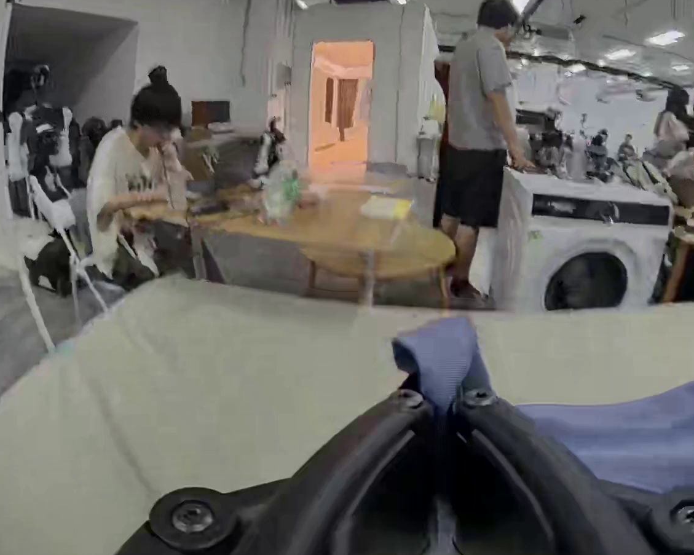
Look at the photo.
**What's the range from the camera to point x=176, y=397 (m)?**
0.60 meters

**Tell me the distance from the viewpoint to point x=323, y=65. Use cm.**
538 centimeters

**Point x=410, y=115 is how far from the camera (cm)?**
529 centimeters

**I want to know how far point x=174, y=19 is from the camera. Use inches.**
144 inches

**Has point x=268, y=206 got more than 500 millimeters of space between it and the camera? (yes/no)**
yes

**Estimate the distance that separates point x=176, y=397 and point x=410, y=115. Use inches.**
223 inches

